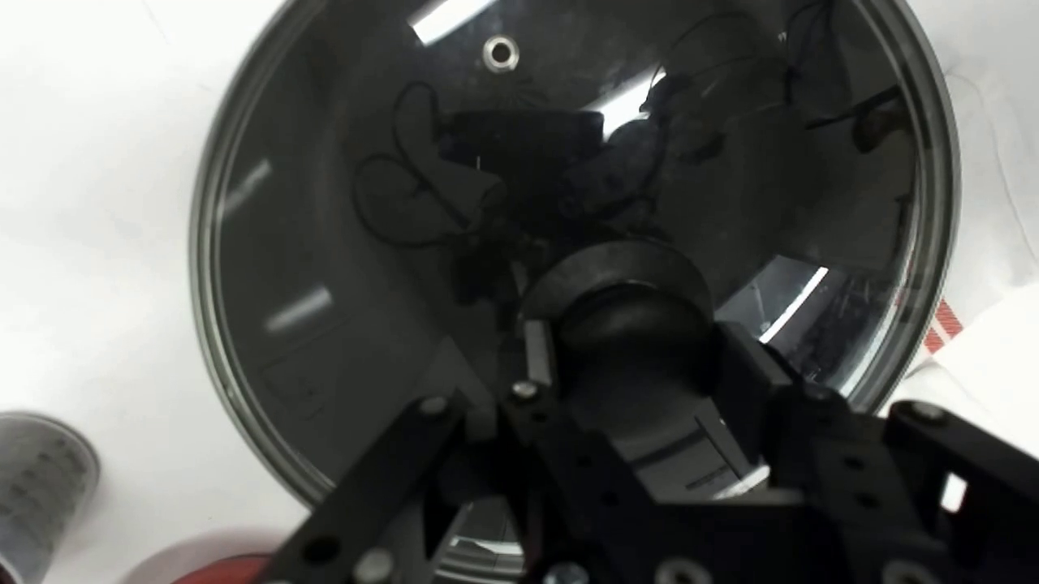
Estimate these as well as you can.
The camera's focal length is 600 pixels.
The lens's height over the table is 299 mm.
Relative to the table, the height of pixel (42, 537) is 57 mm.
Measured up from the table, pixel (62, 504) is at 36 mm.
